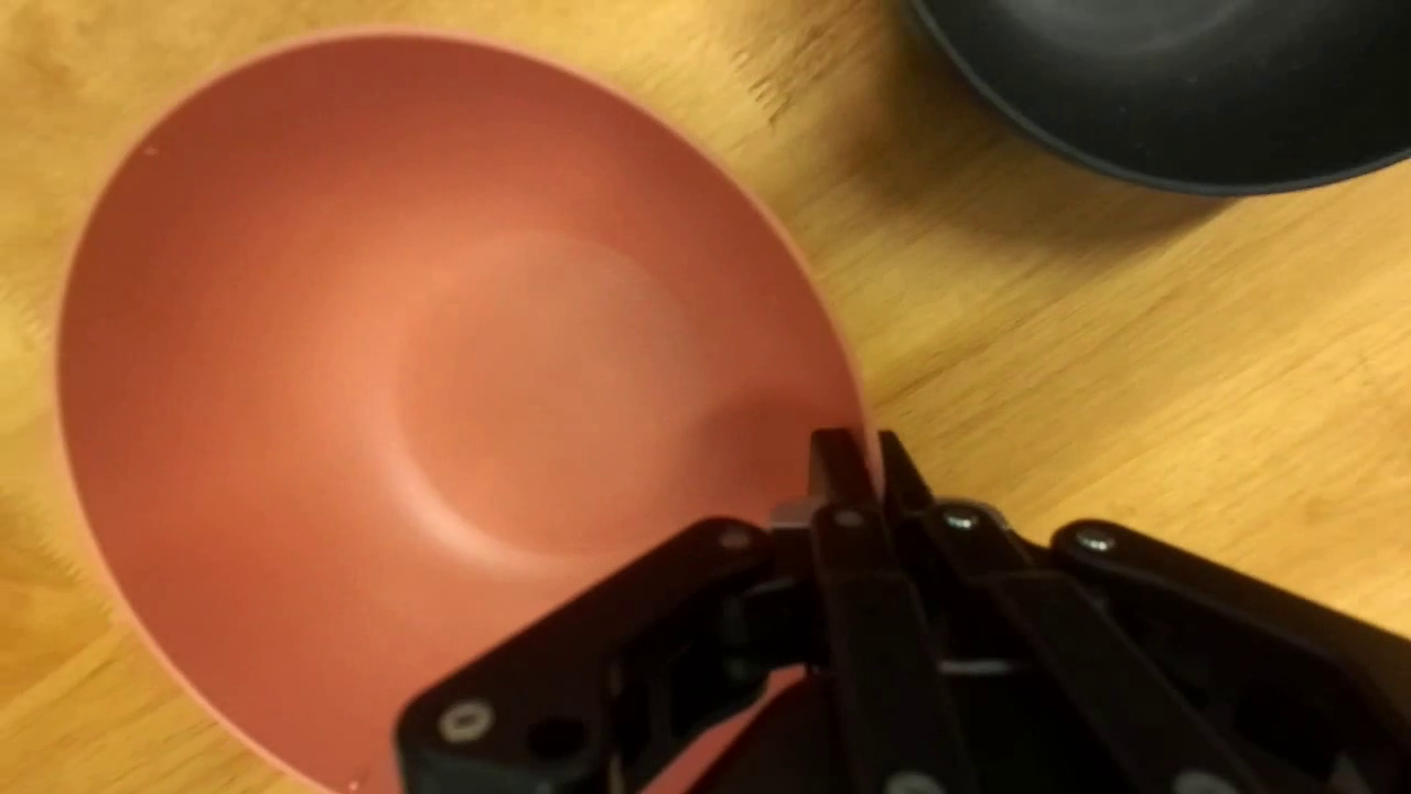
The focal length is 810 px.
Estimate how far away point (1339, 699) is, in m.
0.093
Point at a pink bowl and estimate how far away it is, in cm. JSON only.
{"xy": [453, 351], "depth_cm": 23.4}
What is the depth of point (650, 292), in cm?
22.3
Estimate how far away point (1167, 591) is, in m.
0.108
